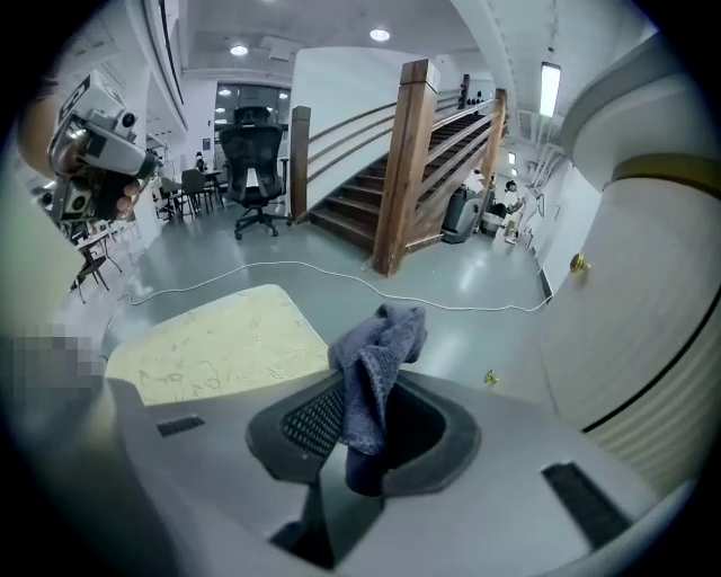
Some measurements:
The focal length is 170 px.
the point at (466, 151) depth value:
117.6 cm
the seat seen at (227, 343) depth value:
17.2 cm
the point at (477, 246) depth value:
208.2 cm
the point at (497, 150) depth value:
157.7 cm
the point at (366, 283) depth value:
106.0 cm
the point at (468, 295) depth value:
106.9 cm
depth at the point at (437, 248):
172.5 cm
